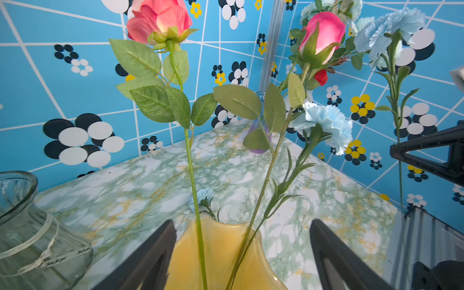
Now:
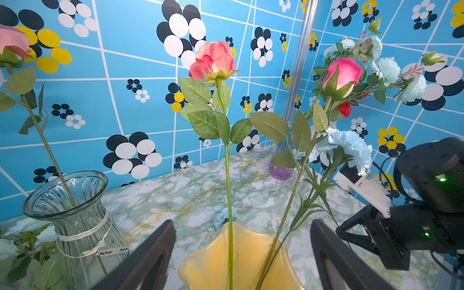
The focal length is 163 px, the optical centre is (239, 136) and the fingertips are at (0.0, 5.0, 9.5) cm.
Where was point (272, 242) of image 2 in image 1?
[246, 232]
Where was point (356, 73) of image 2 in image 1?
[338, 33]
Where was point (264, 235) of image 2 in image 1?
[237, 226]
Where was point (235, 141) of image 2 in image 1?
[197, 122]
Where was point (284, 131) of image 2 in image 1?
[255, 108]
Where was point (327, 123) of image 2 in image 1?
[304, 96]
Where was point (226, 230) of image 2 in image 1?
[194, 226]
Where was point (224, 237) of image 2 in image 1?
[192, 234]
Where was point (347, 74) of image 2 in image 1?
[328, 33]
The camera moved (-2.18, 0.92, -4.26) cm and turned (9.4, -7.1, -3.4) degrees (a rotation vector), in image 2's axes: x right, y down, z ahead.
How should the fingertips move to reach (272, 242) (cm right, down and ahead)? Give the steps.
Same point in image 1: (246, 232)
Lens distortion: small
Without the rotation = (246, 232) rotated by (-9.4, 7.1, 3.4) degrees = (261, 275)
Disparity in y = 275 − 242 = 33 px
Pixels from centre = 275 − 136 = 139 px
Depth = (focal length × move down − pixels from centre × move ahead) / disparity = (163 × 0.92 − 139 × (-4.26)) / 33 = (149.96 − (-592.14)) / 33 = 742.1 / 33 = 22.5 cm
Right of the camera ≈ 4.6 cm
Down from the camera ≈ 13.9 cm
From the fingertips = (right, down, depth) − fingertips = (4.6, 13.9, 22.5) − (0.0, 5.0, 9.5) = (4.6, 8.9, 13.0) cm
Between the fingers? no
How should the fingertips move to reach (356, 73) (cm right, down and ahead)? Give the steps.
Same point in image 1: (338, 33)
Lens distortion: small
Without the rotation = (338, 33) rotated by (-9.4, 7.1, 3.4) degrees = (363, 67)
Disparity in x = 363 − 356 = 7 px, too small to triangulate
Depth by eye ≈ 23.1 cm
Right of the camera ≈ 16.5 cm
Down from the camera ≈ -8.3 cm
From the fingertips = (right, down, depth) − fingertips = (16.5, -8.3, 23.1) − (0.0, 5.0, 9.5) = (16.5, -13.3, 13.6) cm
Between the fingers? no
